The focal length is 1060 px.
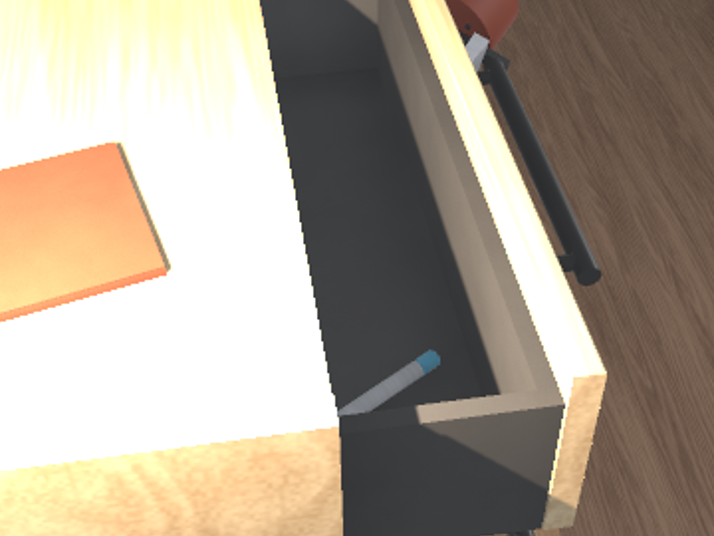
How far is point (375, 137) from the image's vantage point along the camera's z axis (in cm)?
61.9

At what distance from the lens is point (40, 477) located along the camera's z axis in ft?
1.071

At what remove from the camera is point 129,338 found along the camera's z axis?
1.181ft

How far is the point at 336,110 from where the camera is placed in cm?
63.9

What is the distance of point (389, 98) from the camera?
63.8 centimetres

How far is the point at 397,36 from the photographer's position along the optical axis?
584mm
